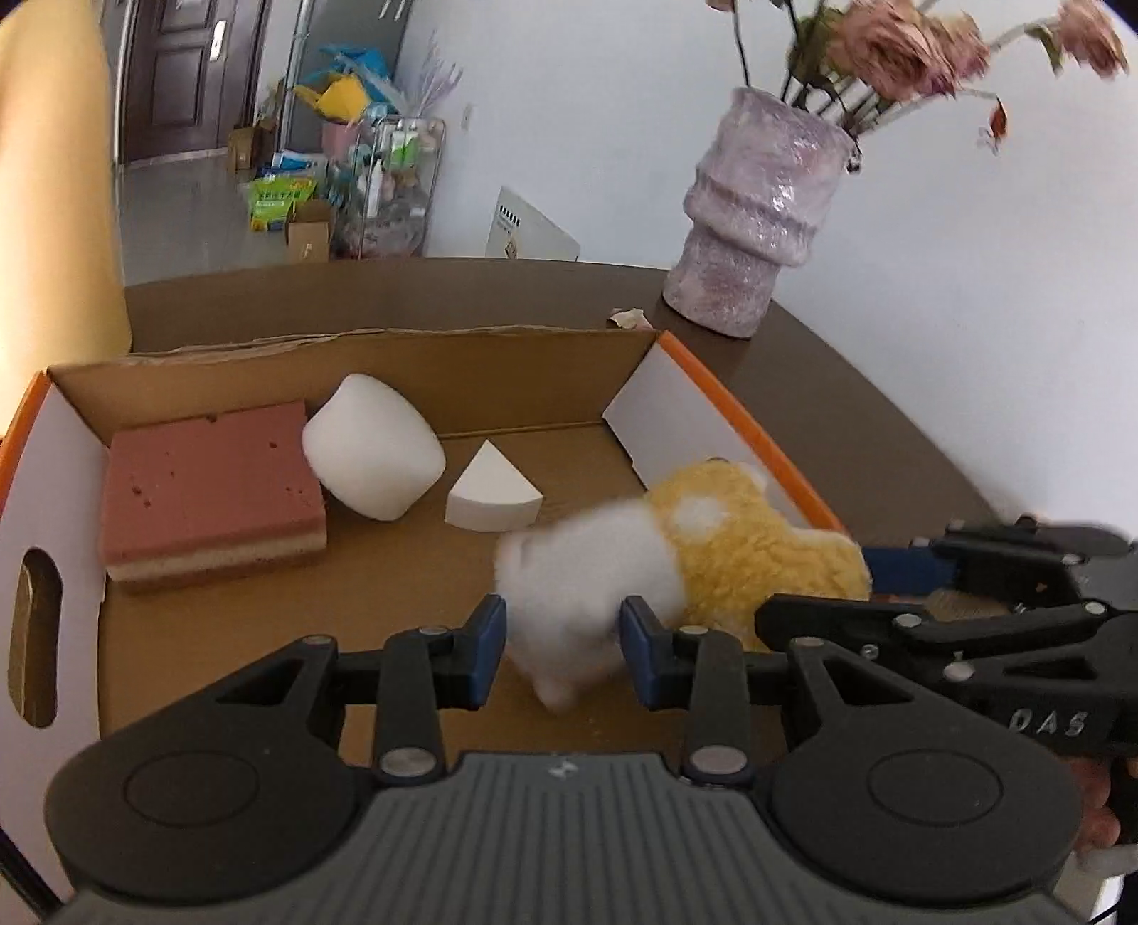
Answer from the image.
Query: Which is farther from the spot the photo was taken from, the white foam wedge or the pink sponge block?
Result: It's the white foam wedge.
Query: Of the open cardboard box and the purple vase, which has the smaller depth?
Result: Should be the open cardboard box.
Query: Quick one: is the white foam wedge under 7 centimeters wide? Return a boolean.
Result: True
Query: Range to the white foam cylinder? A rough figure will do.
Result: Estimated at 21 centimeters.
